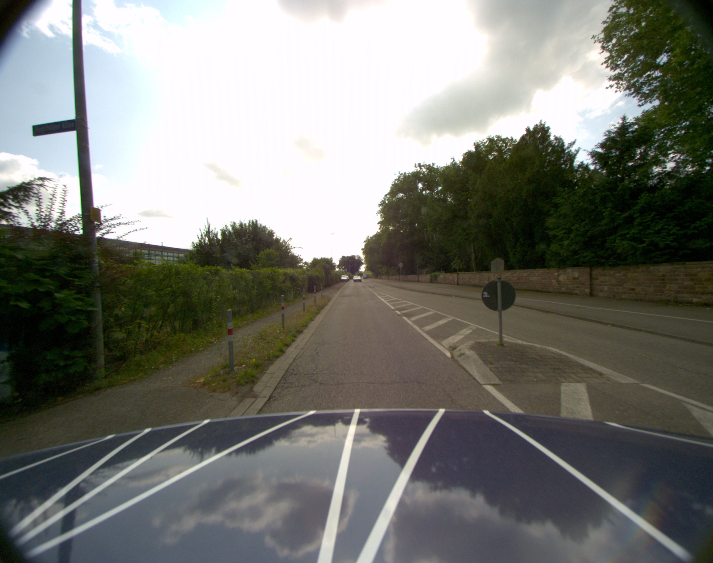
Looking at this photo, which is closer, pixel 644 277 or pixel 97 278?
pixel 97 278

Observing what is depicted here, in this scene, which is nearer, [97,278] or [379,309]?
[97,278]

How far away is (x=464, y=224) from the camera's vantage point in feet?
81.5

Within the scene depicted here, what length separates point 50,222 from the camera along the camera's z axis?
3.04 m

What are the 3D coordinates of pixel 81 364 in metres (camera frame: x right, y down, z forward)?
(-3.52, 1.02, 3.19)

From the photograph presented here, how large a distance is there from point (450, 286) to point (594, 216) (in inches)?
597

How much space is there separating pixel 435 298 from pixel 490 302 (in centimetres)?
1126

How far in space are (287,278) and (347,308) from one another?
3.79m

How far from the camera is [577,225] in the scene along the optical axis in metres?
14.2

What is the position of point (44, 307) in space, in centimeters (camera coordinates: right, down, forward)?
(-372, 28, 298)

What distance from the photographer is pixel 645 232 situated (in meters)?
10.9

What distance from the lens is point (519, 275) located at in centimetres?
1878

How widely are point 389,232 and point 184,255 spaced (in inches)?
1763

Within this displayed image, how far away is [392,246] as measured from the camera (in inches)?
2043

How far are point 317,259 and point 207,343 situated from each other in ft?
84.3

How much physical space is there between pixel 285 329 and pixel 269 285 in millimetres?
4052

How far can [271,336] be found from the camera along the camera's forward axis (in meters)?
6.70

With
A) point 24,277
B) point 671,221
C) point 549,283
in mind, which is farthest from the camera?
point 549,283

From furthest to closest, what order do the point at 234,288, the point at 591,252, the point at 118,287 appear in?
the point at 591,252 → the point at 234,288 → the point at 118,287

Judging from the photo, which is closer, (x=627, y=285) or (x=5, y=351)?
(x=5, y=351)

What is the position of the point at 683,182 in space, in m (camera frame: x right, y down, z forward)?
(12.94, -4.05, 9.95)

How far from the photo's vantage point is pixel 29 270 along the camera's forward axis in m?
2.98

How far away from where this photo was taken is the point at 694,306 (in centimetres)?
933
